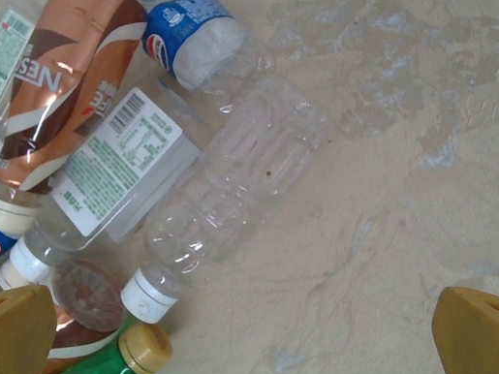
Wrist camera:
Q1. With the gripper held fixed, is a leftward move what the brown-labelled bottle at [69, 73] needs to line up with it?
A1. no

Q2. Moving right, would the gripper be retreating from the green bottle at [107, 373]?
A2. yes

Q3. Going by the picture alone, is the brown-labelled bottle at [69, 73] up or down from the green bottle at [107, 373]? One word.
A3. up

